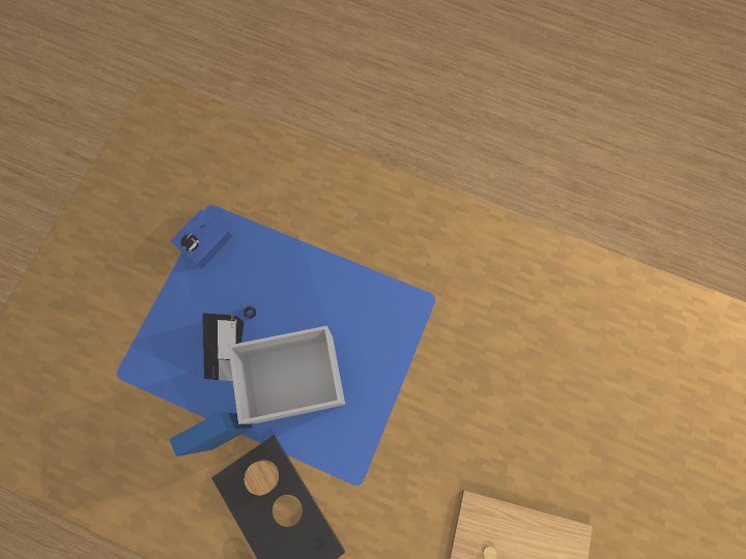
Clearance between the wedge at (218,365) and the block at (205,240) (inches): 3.8
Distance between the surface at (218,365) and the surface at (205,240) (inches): 8.7
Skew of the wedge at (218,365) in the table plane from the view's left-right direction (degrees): 86
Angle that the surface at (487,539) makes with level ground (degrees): 1
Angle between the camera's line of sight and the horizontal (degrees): 75
